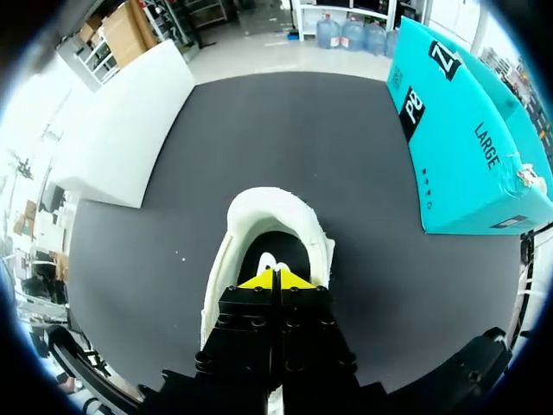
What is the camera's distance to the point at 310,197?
0.20 m

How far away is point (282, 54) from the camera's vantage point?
1.62 metres

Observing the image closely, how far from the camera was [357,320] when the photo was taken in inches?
5.98

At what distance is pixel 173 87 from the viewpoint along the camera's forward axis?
10.27 inches

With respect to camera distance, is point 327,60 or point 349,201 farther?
point 327,60

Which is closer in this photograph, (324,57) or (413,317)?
(413,317)

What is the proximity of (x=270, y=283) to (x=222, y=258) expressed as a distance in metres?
0.04

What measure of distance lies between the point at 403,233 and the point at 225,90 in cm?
38.1

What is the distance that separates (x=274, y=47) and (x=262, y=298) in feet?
8.74

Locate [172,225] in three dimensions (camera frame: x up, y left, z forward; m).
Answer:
(-0.029, 0.145, 0.220)

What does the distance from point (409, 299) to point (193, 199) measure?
0.981 feet

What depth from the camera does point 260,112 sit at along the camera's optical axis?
10.28 inches

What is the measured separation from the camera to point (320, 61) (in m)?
1.48

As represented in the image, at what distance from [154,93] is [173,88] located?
57mm

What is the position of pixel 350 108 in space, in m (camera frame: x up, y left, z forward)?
(0.148, -0.112, 0.241)

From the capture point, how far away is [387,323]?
0.14 m

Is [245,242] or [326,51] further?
[326,51]

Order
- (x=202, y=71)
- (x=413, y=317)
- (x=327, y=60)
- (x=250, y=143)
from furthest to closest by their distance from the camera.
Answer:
(x=202, y=71) > (x=327, y=60) > (x=250, y=143) > (x=413, y=317)

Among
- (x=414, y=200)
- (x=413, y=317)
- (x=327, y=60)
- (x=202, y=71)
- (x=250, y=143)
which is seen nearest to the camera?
(x=413, y=317)

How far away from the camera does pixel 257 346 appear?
2.12 inches

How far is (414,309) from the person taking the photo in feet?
0.46

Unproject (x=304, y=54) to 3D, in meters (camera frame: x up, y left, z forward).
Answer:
(1.703, -0.302, 1.565)

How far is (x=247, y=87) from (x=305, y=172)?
216mm
